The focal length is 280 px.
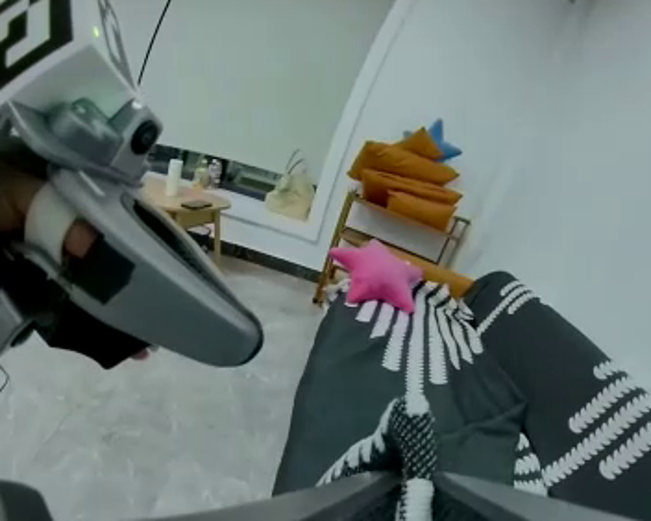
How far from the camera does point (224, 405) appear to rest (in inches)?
35.91

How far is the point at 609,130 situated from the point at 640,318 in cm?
78.8

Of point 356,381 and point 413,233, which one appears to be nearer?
point 356,381

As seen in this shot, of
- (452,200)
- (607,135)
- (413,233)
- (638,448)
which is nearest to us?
(638,448)

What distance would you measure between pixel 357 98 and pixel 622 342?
1834 millimetres

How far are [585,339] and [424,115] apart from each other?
5.115 ft

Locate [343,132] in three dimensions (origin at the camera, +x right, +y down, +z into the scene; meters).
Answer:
(0.078, -0.796, 1.771)

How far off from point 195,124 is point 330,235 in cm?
131.7

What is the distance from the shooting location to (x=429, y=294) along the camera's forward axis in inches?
44.19

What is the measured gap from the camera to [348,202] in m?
1.620

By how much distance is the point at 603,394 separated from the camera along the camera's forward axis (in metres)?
0.348

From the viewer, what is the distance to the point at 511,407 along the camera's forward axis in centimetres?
52.3

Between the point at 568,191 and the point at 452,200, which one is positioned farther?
the point at 452,200

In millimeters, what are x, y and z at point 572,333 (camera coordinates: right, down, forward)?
(651, 166, 538)

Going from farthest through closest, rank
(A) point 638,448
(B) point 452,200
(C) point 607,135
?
(B) point 452,200 → (C) point 607,135 → (A) point 638,448

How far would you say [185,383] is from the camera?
0.981 meters

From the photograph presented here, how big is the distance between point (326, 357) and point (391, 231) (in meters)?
1.195

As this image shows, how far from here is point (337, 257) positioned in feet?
3.675

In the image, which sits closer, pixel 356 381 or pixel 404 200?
pixel 356 381

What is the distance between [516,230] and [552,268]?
0.400m

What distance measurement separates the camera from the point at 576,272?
2.178ft

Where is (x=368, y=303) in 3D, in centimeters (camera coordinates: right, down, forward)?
(15.2, 15.3, 99.7)

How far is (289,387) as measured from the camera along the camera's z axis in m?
1.044
